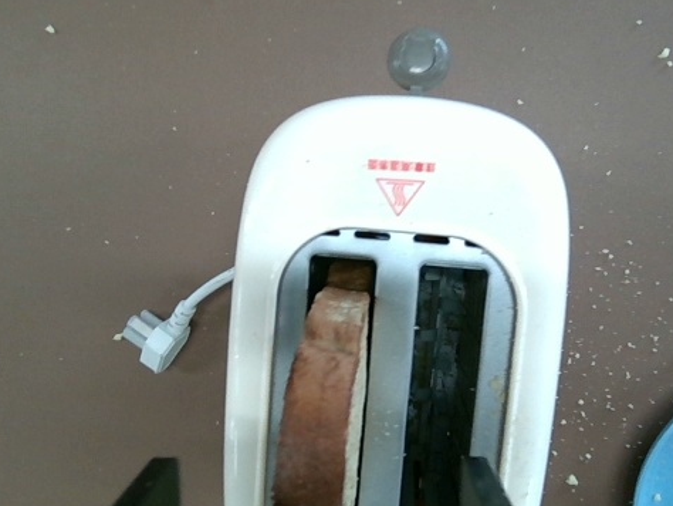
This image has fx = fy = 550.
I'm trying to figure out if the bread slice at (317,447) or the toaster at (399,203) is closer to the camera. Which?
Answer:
The closer one is the bread slice.
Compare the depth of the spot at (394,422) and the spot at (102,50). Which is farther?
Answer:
I think the spot at (102,50).
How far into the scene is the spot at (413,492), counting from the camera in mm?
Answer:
About 220 millimeters.
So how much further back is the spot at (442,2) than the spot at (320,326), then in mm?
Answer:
175 millimeters more distance.
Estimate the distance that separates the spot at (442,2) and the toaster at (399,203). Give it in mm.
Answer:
Just about 207 millimeters.
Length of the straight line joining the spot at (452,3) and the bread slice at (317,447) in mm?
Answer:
I get 301 millimeters.
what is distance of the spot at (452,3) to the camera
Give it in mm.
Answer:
344 millimeters or so.
